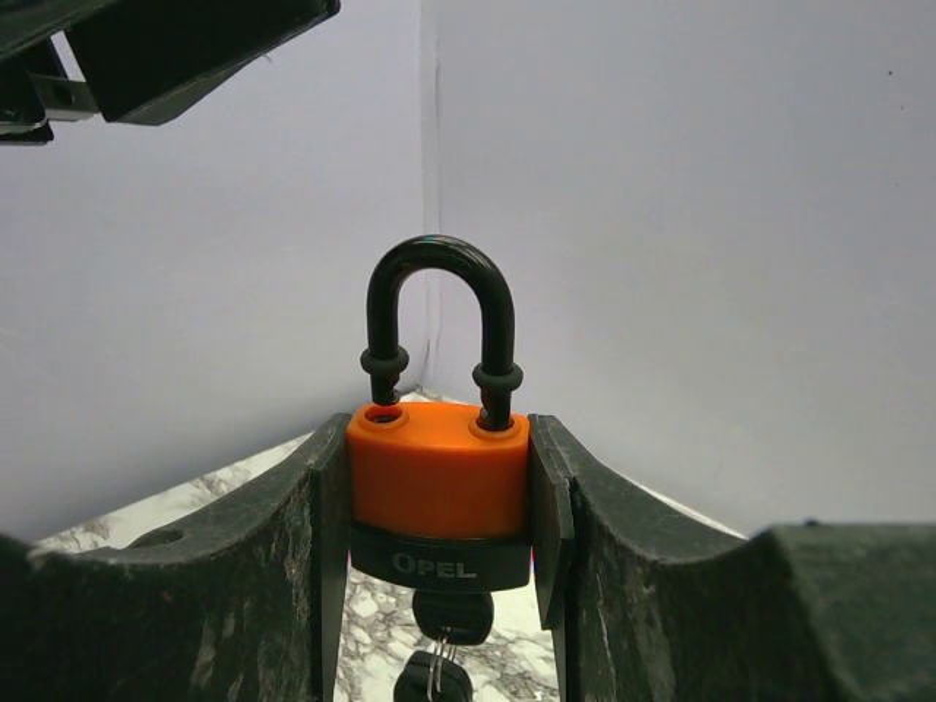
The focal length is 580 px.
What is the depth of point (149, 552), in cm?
6.6
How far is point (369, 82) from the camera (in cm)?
73.8
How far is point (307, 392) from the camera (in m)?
0.816
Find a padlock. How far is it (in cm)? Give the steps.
Location: (436, 467)
Opposite edges: (354, 415), (515, 413)
Apparent size = √((515 - 354)² + (415 - 413)²) = 161 px
Real size ≈ 3.7 cm
Depth = focal length × real size / apparent size = 580 × 3.7 / 161 = 13.3 cm
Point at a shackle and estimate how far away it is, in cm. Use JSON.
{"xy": [499, 376], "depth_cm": 12.2}
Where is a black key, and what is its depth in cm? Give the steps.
Location: (459, 617)
Opposite edges: (415, 618), (493, 619)
Apparent size = √((493 - 415)² + (619 - 618)²) = 78 px
Real size ≈ 2.0 cm
Depth = focal length × real size / apparent size = 580 × 2.0 / 78 = 14.9 cm
